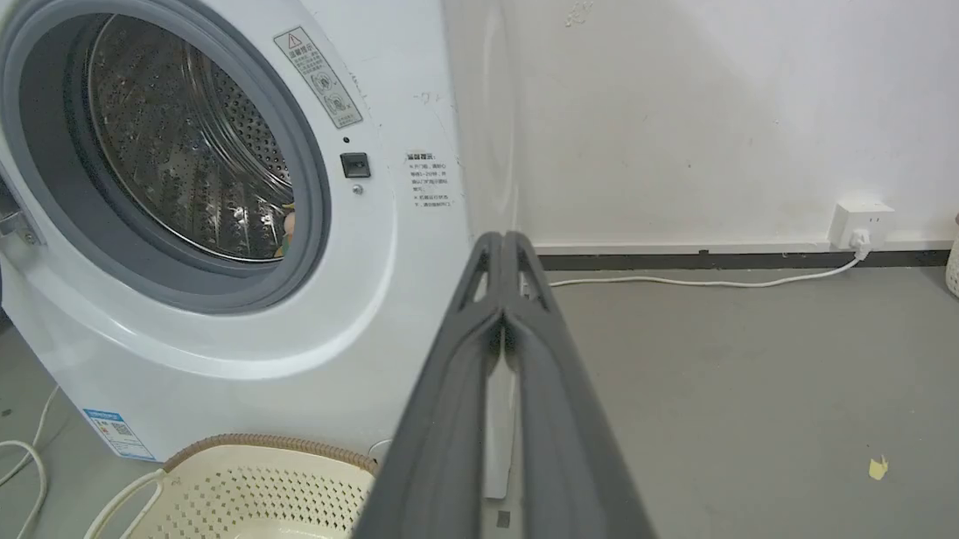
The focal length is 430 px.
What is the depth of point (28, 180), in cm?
42.3
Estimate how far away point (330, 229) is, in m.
0.403
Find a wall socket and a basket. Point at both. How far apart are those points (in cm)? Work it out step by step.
Wall socket: at (858, 213), depth ≈ 82.6 cm
Basket: at (248, 485), depth ≈ 53.7 cm
Offset across the image ≈ 109.3 cm
Depth offset = 82.6 - 53.7 = 28.9 cm
Total distance = √(offset across the image² + depth offset²) = √(109.3² + 28.9²) = 113.1 cm
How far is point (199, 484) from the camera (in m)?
0.514
